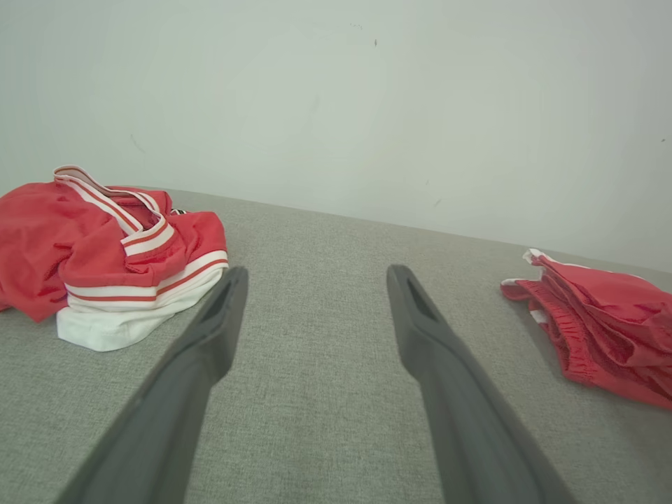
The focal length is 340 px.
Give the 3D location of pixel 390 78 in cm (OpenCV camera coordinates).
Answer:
(9.3, -29.7, 59.6)

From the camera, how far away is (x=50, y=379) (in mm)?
198

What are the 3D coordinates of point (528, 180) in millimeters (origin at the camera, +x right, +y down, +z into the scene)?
(374, -139, 680)

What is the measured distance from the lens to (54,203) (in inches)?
11.03

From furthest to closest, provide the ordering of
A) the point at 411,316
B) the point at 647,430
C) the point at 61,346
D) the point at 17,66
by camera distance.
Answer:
the point at 17,66
the point at 647,430
the point at 61,346
the point at 411,316

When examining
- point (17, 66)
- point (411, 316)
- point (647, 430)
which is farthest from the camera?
point (17, 66)

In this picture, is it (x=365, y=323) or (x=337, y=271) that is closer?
(x=365, y=323)

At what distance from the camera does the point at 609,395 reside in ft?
0.901

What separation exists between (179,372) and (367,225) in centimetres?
43.2

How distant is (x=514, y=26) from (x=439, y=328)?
67.6 cm

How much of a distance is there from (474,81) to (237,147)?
43.4 centimetres

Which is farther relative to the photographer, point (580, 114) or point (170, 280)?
point (580, 114)

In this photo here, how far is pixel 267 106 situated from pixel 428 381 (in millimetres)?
616

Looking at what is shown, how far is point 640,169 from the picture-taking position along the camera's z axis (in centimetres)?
67.6

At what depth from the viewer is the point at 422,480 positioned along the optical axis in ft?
0.638

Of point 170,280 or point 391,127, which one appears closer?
point 170,280

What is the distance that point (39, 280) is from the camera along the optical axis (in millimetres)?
224

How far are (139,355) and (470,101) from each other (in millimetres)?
638

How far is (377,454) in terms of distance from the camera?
202mm

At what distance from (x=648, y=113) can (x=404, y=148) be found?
44.6 centimetres

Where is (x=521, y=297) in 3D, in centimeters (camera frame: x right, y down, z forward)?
(18.9, 4.7, 35.4)

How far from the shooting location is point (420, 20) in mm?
561

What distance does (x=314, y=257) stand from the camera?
1.204 feet
